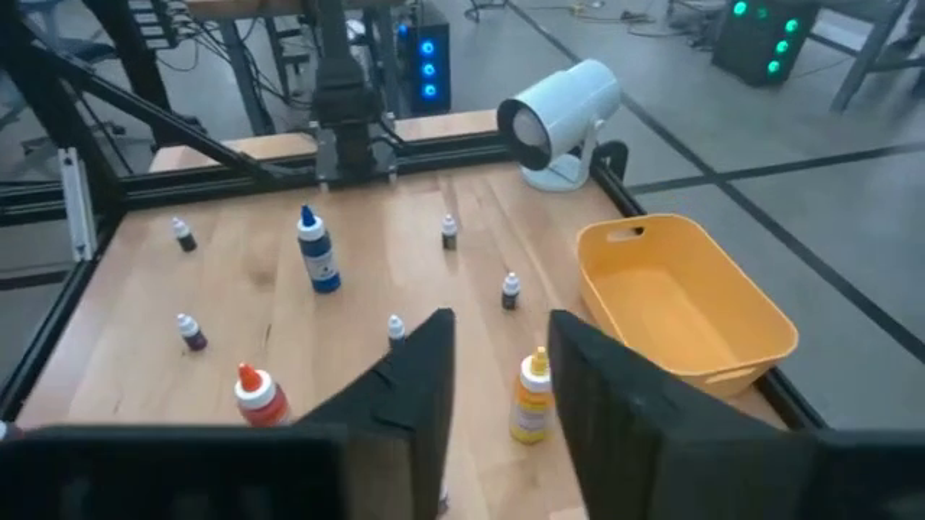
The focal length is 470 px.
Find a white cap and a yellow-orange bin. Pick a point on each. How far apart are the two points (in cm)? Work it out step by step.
White cap: at (512, 282), depth ≈ 52.0 cm
Yellow-orange bin: at (675, 302), depth ≈ 53.8 cm
Gap in the image plane ≈ 19.2 cm
Depth gap = 53.8 - 52.0 = 1.8 cm
Straight-line distance = sqrt(gap in the image plane^2 + depth gap^2) = sqrt(19.2^2 + 1.8^2) = 19.3 cm
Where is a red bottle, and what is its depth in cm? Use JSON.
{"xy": [262, 402], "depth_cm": 36.0}
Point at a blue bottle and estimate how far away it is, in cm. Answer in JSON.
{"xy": [312, 233], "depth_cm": 51.0}
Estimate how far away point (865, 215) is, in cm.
199.9
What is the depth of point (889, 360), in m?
1.45
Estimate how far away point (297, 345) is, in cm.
50.7
